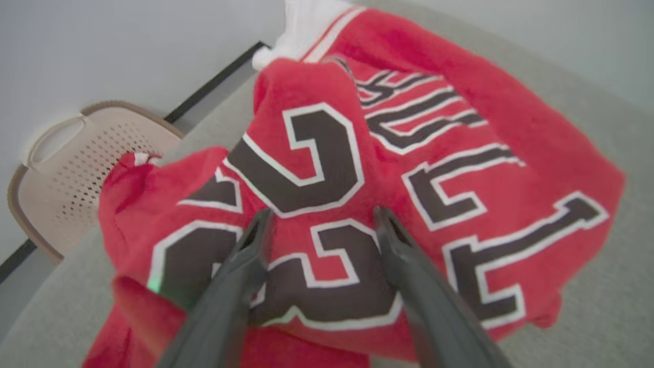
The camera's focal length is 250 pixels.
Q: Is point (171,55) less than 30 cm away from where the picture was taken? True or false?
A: False
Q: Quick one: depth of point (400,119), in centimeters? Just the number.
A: 15.7
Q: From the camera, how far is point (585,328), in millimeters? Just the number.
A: 142
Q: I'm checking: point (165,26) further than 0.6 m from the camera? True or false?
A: False
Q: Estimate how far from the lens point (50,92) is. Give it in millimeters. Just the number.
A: 337
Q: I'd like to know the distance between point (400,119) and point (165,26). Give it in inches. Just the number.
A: 18.0
